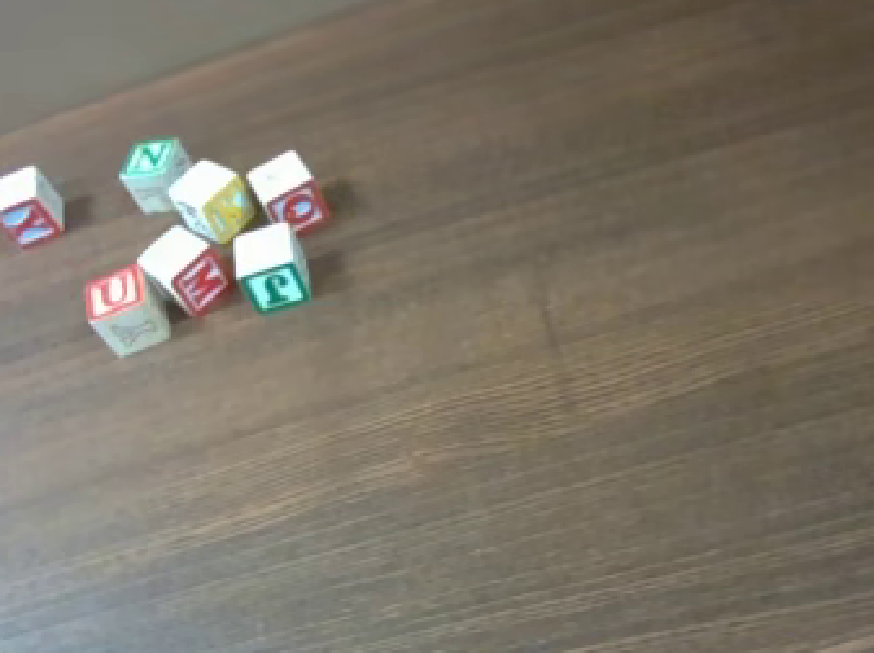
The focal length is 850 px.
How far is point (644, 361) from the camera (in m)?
0.377
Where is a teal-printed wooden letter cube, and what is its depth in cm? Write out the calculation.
Pixel: (268, 255)
Endpoints: (258, 229), (284, 307)
Apparent size = √((284 - 258)² + (307 - 229)²) = 82 px
True size ≈ 4.2 cm
Depth = focal length · true size / apparent size = 850 · 4.2 / 82 = 43.5 cm
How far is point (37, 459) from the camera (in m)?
0.421
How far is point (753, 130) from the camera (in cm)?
44.1
